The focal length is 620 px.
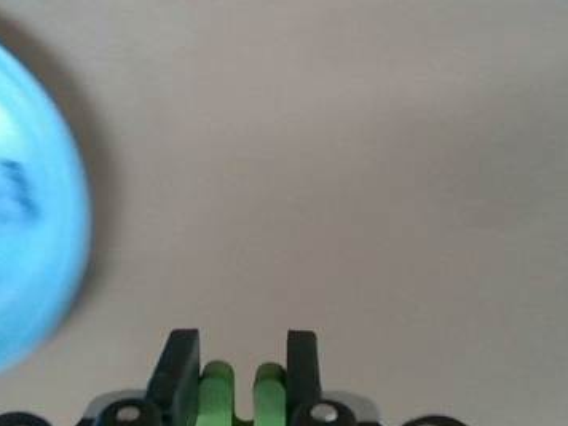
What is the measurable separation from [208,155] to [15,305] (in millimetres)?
127

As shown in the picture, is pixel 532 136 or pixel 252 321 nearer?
pixel 532 136

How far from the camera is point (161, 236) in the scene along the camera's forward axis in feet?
1.066

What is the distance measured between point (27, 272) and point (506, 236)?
0.249 meters

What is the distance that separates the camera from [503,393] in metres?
0.355

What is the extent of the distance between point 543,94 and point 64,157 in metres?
0.237

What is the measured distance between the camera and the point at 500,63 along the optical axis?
0.982ft

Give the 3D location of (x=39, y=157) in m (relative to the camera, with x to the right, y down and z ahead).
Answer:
(-0.121, -0.028, 0.302)

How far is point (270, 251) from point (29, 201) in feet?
0.410

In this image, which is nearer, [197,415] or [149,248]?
[197,415]

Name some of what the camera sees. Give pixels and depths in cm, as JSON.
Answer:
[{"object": "small green U-shaped letter", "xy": [238, 423], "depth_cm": 15.5}]

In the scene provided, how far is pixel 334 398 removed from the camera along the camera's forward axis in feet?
0.423

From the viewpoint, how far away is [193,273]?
331 mm

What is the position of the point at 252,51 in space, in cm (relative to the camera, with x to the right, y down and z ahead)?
(-1.5, -7.9, 29.7)

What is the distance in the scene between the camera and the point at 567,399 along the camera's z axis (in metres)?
0.357

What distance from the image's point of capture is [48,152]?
0.299 metres

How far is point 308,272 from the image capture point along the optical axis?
33.2 cm

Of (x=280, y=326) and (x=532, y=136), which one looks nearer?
(x=532, y=136)
